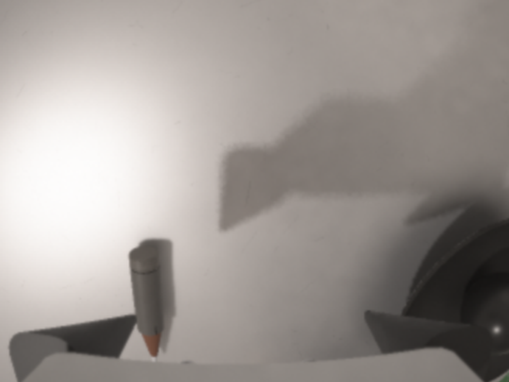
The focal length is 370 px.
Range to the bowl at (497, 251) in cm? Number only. 22
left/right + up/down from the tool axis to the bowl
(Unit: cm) right: 17, then up: 1
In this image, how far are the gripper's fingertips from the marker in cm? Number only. 8
